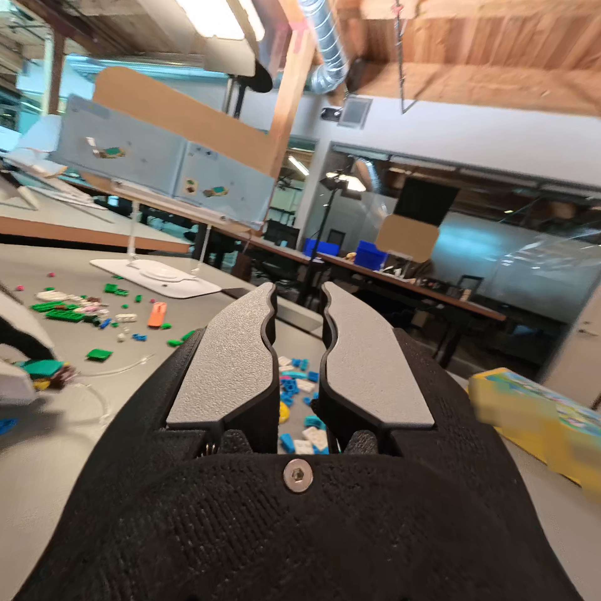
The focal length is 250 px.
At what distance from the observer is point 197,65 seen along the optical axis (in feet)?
12.106

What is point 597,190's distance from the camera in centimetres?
282.9

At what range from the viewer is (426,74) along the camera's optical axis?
126.86 inches

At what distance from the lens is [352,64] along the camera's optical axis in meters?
3.537

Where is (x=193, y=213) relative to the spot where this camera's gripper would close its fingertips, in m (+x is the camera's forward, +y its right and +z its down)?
(0.375, -0.220, -0.170)

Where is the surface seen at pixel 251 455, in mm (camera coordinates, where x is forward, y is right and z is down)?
(53, -10, 32)

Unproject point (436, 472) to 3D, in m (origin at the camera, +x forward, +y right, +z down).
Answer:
(0.053, 0.029, 0.036)

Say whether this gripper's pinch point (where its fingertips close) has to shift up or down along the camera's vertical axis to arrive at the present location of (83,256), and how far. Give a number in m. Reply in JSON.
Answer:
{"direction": "up", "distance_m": 0.084}

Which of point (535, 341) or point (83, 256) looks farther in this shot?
point (535, 341)

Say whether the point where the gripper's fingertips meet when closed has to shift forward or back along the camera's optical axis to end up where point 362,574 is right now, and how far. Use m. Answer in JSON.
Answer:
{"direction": "back", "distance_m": 0.105}

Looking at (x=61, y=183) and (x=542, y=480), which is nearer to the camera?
(x=542, y=480)

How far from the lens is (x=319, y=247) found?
2326 mm

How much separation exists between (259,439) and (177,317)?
276 mm

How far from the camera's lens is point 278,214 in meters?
4.547

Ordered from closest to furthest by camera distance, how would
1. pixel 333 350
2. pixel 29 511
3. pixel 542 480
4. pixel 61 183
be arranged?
pixel 333 350 → pixel 29 511 → pixel 542 480 → pixel 61 183

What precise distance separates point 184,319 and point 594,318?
4.405 m

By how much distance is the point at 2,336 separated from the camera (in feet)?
0.604

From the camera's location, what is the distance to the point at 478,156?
3.183m

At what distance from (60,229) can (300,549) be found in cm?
72.7

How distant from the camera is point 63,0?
3978 millimetres

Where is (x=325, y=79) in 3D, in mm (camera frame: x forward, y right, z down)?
(2851, 278, -2501)

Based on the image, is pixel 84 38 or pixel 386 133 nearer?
pixel 386 133

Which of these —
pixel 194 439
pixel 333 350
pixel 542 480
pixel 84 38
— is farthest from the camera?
pixel 84 38

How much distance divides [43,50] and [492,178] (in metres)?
8.335

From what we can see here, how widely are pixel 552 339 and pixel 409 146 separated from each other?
10.078 feet

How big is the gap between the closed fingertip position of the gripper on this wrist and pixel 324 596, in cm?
11.9

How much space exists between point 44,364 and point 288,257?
1717 mm
